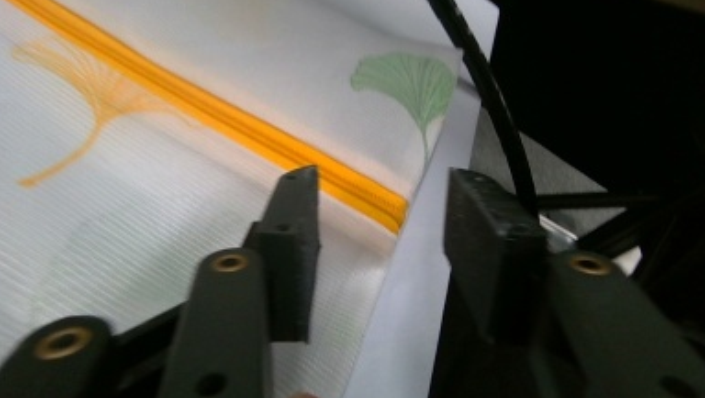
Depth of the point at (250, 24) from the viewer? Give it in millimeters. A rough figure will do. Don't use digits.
one hundred sixty-eight millimetres
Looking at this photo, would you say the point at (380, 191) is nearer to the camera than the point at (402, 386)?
no
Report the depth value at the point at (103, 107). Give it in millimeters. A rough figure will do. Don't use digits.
one hundred eighteen millimetres
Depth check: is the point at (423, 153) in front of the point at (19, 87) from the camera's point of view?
no
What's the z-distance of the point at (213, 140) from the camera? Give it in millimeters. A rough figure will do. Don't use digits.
one hundred twenty-nine millimetres
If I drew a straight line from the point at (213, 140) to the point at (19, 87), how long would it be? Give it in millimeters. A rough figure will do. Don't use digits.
fifty-four millimetres
